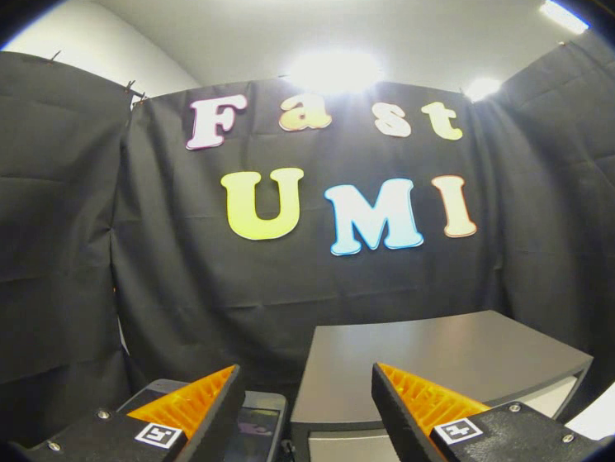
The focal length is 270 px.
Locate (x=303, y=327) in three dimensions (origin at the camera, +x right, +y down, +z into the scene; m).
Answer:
(-0.016, 0.404, 0.933)

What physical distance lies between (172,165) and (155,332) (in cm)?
76.0

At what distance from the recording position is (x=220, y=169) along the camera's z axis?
104.9cm

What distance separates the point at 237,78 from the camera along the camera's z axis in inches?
86.30

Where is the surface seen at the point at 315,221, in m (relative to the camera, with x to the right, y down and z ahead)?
(0.031, -0.041, 1.037)

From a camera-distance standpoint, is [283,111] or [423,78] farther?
[423,78]

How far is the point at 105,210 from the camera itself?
853 millimetres

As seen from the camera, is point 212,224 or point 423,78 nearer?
point 212,224

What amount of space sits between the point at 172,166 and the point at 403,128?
1011 millimetres

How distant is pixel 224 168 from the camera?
105.2cm

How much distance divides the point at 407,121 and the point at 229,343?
1.320m

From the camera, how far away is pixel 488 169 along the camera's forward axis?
997mm

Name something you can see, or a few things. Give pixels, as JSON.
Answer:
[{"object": "black cloth wall", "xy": [24, 237]}, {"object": "washing machine", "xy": [258, 452]}, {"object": "white sheet", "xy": [608, 410]}]

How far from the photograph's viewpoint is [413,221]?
99.5cm

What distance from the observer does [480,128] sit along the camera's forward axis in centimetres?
104.0

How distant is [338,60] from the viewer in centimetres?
196.1

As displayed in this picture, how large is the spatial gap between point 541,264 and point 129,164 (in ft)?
5.625
